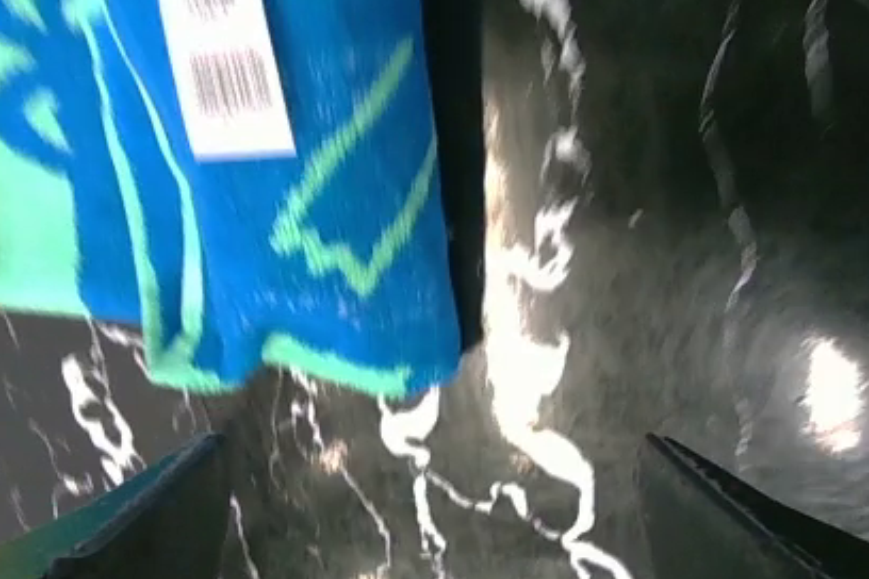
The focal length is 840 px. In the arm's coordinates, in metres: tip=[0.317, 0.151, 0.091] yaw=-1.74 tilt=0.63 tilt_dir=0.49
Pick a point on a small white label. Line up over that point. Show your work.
Small white label: at (222, 54)
Where the gripper would land: (560, 313)
Gap right in the image ≈ -0.062 m
Gap up in the image ≈ 0.066 m
Image right, in the arm's axes = (cos(yaw), sin(yaw)) = (cos(-1.74), sin(-1.74)) = (-0.168, -0.986)
Image up, in the arm's axes = (-sin(yaw), cos(yaw)) = (0.986, -0.168)
Move = gap right × image right + gap up × image up = -0.062 × (-0.168, -0.986) + 0.066 × (0.986, -0.168) = (0.075, 0.050) m
New position = tip + move = (0.317, 0.151) + (0.075, 0.050) = (0.392, 0.201) m
Distance to move = √(0.075² + 0.050²) = 0.090 m
Lined up to begin with (within 0.02 m)? 0.090 ≥ 0.02, so no
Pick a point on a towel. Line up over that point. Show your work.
Towel: at (22, 171)
Where the gripper would land: (560, 313)
Gap right in the image ≈ -0.173 m
Gap up in the image ≈ 0.027 m
Image right, in the arm's axes = (cos(yaw), sin(yaw)) = (cos(-1.74), sin(-1.74)) = (-0.168, -0.986)
Image up, in the arm's axes = (-sin(yaw), cos(yaw)) = (0.986, -0.168)
Move = gap right × image right + gap up × image up = -0.173 × (-0.168, -0.986) + 0.027 × (0.986, -0.168) = (0.056, 0.166) m
New position = tip + move = (0.317, 0.151) + (0.056, 0.166) = (0.373, 0.317) m
Distance to move = √(0.056² + 0.166²) = 0.175 m
Lined up to begin with (within 0.02 m)? 0.175 ≥ 0.02, so no
